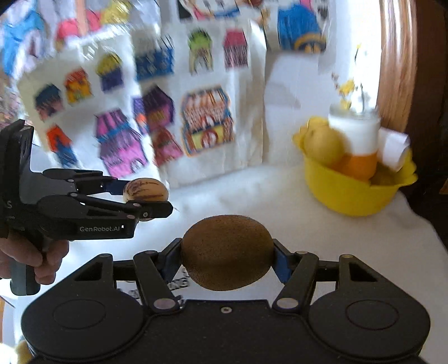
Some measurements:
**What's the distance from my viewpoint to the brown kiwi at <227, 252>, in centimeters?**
10.9

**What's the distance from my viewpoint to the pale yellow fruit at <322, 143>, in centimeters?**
23.4

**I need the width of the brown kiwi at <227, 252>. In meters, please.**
0.053

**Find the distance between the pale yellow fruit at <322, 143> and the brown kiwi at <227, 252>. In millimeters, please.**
196

